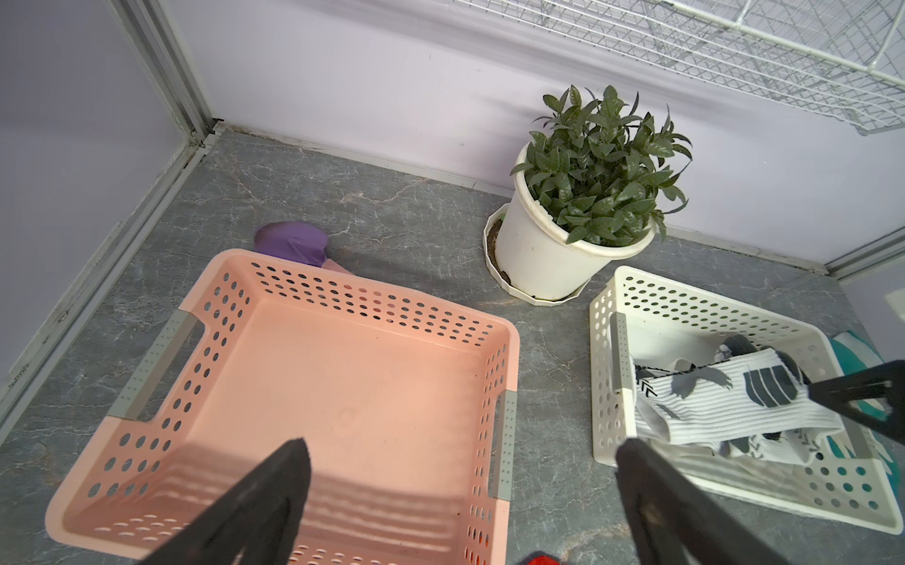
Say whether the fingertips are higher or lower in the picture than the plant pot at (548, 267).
lower

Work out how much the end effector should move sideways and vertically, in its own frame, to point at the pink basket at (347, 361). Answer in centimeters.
left 12.0cm, down 14.7cm

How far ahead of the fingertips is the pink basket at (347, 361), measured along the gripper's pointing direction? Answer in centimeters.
21.1cm

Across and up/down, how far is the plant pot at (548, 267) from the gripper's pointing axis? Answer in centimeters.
right 10.7cm, down 6.8cm

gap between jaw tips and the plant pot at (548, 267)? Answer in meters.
0.300m

